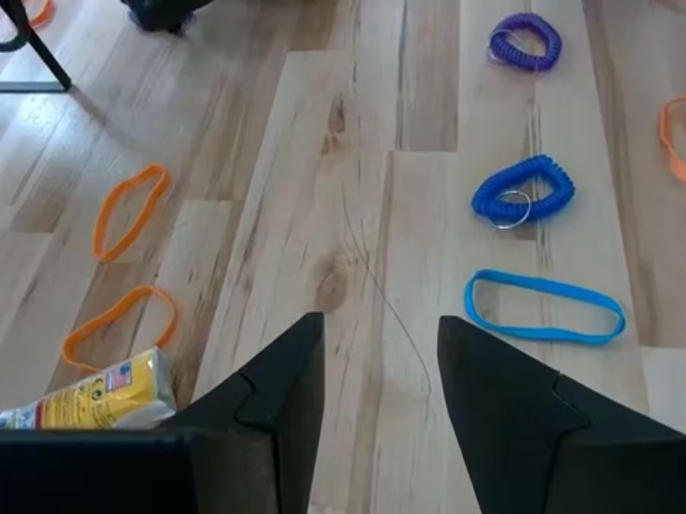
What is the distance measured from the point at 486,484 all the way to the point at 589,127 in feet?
0.901

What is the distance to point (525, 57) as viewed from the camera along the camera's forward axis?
0.318 m

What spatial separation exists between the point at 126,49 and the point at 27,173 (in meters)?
0.141

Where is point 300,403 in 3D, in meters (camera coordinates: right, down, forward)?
(-0.007, 0.024, 0.076)

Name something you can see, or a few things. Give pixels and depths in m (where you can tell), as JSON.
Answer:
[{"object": "blue band", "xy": [548, 306]}, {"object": "blue coil", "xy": [523, 193], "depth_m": 0.268}, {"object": "yellow-and-white packet", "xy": [93, 404], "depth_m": 0.223}]

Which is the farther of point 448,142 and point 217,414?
point 448,142

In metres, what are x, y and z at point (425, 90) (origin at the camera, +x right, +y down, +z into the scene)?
(0.057, -0.116, 0.325)

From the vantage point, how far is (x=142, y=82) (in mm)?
376

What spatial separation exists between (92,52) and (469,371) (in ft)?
1.490

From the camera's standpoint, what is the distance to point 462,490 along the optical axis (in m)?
0.204

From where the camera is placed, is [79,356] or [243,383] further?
[79,356]

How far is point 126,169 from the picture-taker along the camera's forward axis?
0.330m

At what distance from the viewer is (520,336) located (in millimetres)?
231

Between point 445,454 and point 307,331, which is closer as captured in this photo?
point 307,331

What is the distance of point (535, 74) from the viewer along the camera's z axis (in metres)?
0.318

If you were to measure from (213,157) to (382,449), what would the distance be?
22.1cm

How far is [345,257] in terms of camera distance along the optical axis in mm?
270

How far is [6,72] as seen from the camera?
0.411 metres
